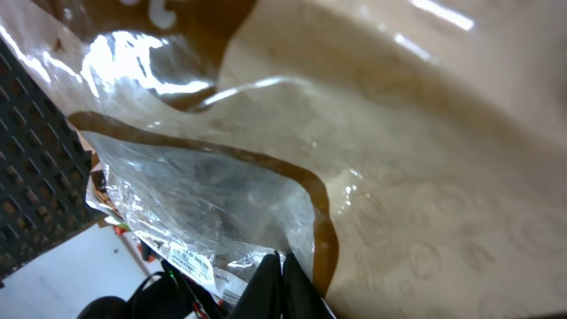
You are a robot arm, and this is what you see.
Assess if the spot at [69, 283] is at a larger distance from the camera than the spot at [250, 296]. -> yes
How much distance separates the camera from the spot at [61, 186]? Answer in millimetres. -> approximately 459mm
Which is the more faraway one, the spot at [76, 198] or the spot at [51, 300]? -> the spot at [51, 300]
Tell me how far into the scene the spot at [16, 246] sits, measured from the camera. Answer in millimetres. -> approximately 436mm
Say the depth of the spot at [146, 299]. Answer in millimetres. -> approximately 334mm
